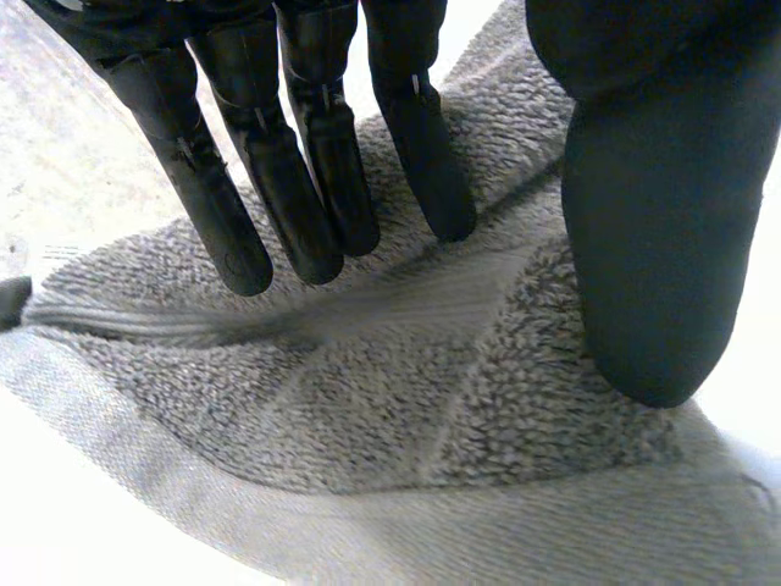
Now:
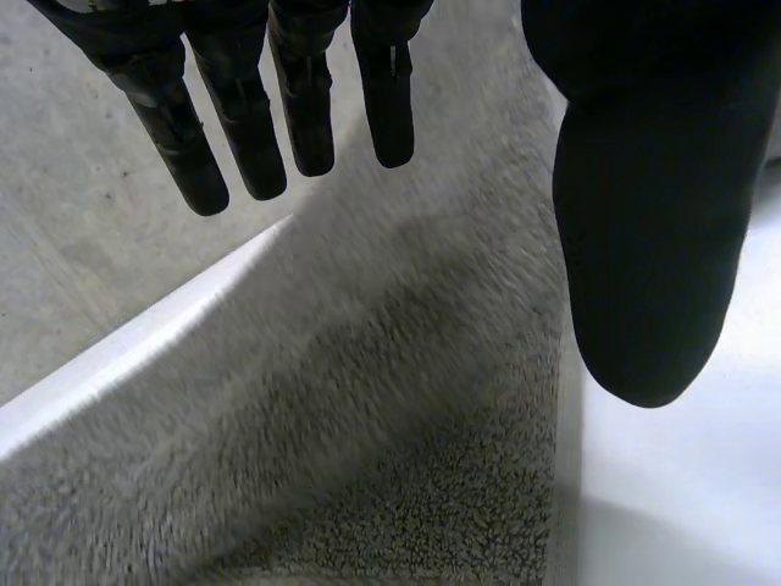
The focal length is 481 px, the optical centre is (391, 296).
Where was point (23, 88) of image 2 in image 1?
out of view
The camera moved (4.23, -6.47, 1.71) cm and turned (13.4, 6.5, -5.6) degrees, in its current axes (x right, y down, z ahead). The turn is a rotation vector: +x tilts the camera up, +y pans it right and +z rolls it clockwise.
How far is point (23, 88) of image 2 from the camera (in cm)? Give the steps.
In image 1: out of view, so can't triangulate
Estimated depth ≈ 57.7 cm
